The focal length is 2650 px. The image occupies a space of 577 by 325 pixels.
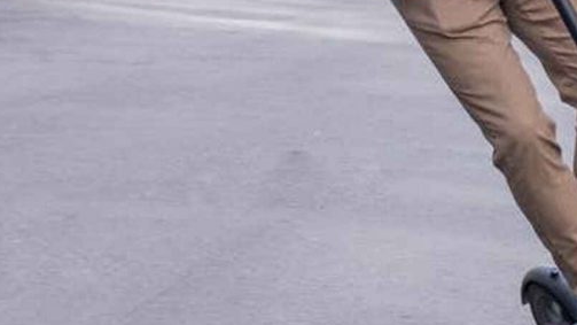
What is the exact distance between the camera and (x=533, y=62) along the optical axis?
37.8 ft

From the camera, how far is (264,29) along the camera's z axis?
12814 millimetres

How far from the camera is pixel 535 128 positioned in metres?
5.70

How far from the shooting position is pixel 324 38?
12.5m
